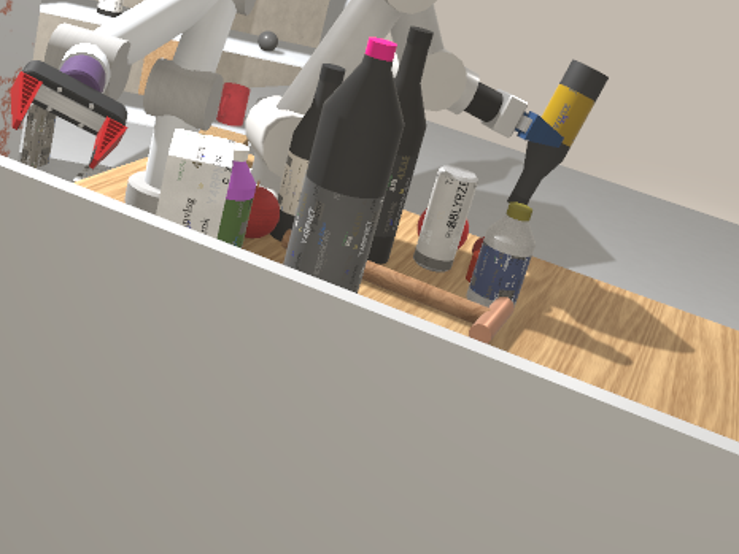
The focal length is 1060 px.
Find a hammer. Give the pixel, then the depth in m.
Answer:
(439, 299), 1.267 m

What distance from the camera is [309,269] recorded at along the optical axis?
1127 millimetres

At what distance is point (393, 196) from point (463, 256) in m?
0.198

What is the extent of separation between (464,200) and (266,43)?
165.3 cm

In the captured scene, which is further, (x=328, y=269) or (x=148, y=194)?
(x=148, y=194)

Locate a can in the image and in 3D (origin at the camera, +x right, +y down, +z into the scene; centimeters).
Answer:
(445, 218), at (9.8, -7.6, 136.7)

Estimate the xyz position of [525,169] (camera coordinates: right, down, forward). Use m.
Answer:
(0.233, -0.162, 1.589)

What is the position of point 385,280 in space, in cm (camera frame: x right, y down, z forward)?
(1.9, 0.4, 128.6)

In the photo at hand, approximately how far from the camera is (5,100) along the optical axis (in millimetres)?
1736

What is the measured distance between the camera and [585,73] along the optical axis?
1.537m

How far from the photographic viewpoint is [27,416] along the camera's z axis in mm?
915

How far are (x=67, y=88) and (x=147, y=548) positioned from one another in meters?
0.444

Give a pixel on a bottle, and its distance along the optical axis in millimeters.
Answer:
(502, 257), 1295 millimeters

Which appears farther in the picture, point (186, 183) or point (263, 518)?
point (186, 183)

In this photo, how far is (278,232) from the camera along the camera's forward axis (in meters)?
1.354

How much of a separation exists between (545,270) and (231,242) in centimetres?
50.0

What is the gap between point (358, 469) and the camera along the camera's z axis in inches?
32.21

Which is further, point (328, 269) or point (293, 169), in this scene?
point (293, 169)

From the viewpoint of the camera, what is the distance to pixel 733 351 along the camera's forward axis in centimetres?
141.3

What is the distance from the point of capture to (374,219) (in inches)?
44.29
